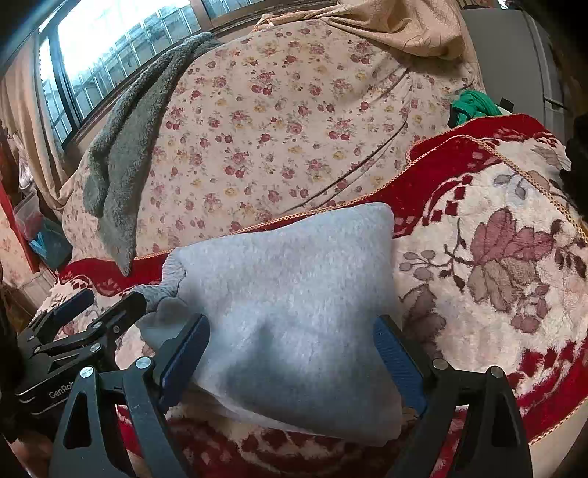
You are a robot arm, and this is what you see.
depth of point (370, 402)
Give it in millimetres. 116 mm.
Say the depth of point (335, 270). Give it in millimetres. 181 mm.
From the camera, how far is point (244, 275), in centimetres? 20.0 cm.
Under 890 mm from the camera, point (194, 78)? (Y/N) Y.
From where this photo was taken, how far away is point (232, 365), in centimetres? 14.5 cm.
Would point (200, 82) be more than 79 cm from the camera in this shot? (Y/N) N.
